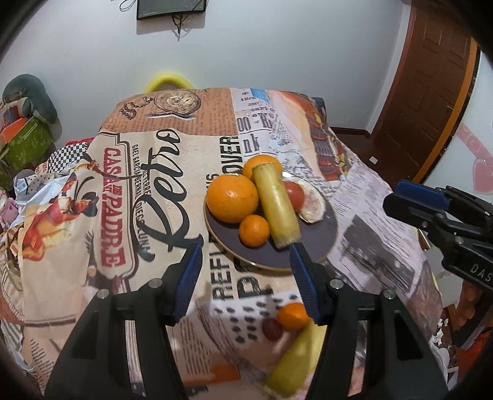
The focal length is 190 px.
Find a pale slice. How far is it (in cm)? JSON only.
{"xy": [313, 206], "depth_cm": 27.4}
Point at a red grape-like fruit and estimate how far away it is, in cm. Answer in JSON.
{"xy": [273, 328], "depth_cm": 15.9}
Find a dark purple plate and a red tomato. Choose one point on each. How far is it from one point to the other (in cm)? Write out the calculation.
Dark purple plate: at (320, 237), depth: about 24.7 cm
Red tomato: at (294, 193), depth: about 25.9 cm
Gap in the image plane: about 7.1 cm
Depth gap = 25.9 - 24.7 = 1.2 cm
Straight-line distance = sqrt(gap in the image plane^2 + depth gap^2) = sqrt(7.1^2 + 1.2^2) = 7.2 cm
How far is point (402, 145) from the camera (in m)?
1.435
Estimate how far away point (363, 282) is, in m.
0.216
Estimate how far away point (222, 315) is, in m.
0.174
